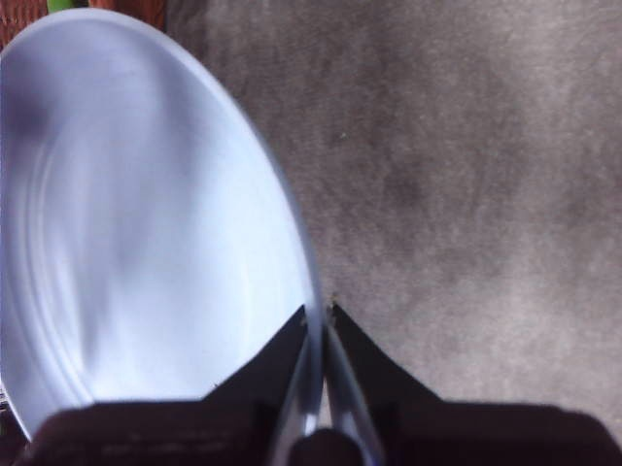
**Tell me whether the point at x=326, y=374 is closer to the camera than the point at x=93, y=30. Yes or no?**
yes

**Using depth, how far is the point at x=93, y=30 from the point at x=466, y=279 in centimeters?**
It comes to 17.2 cm.

**How far does the point at x=372, y=213 lie from the point of view of this shot in centimeters?**
Somewhere near 21.8 cm.

**I'd like the distance from the camera to the point at x=603, y=190. Answer in centimeters.**
I'd say 15.9 cm.

